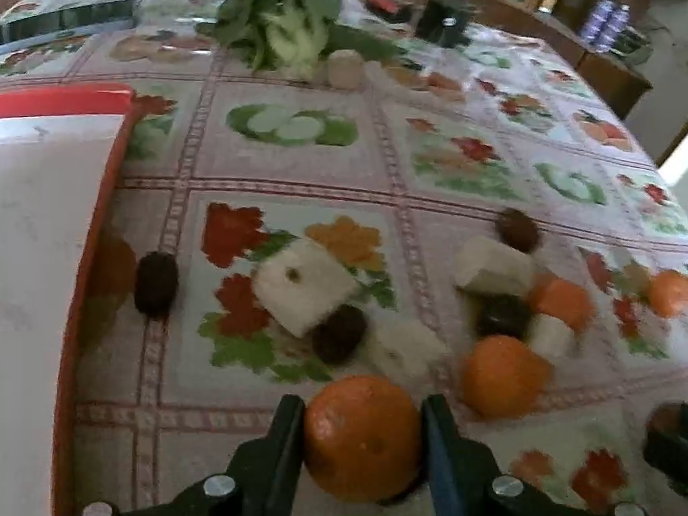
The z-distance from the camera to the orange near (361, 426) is 0.101 meters.
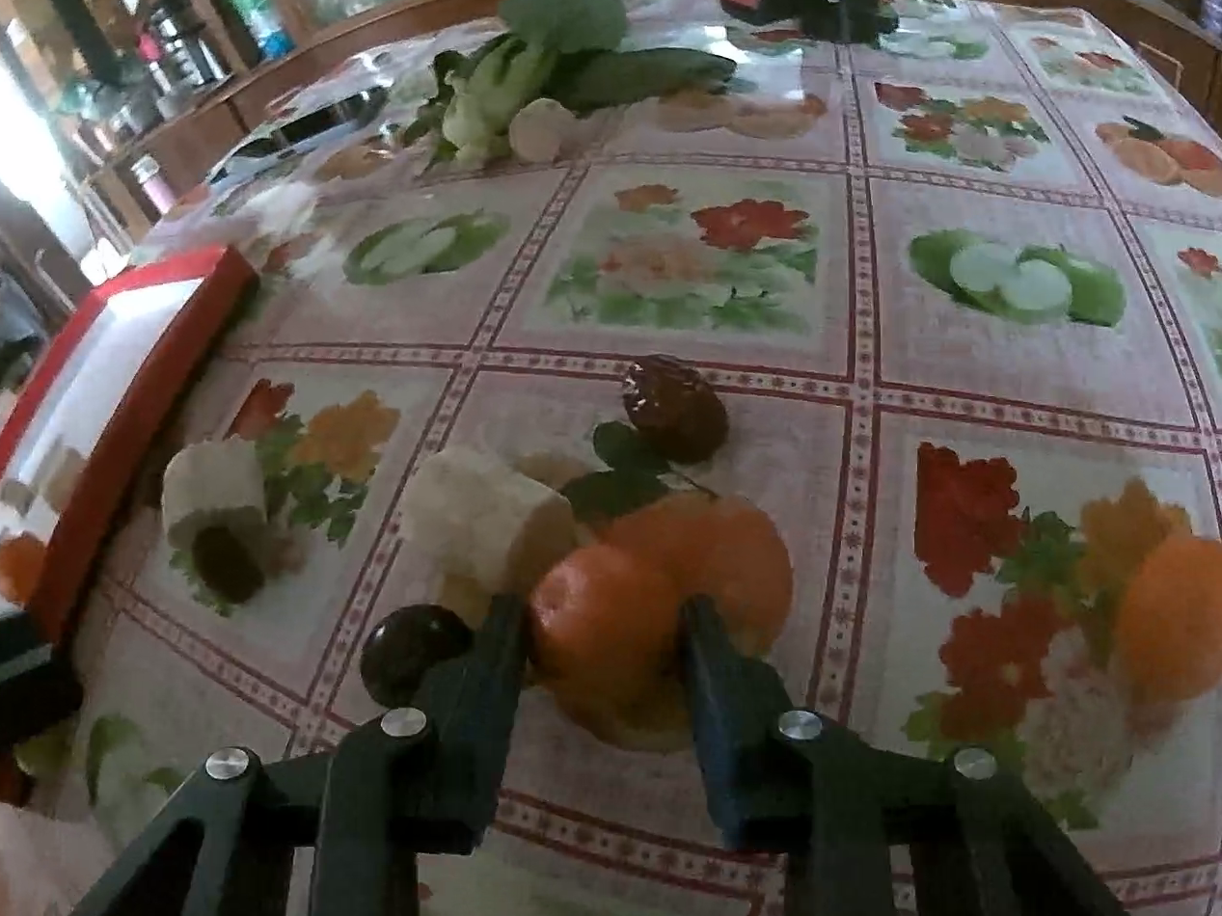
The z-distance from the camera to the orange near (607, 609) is 0.106 meters.
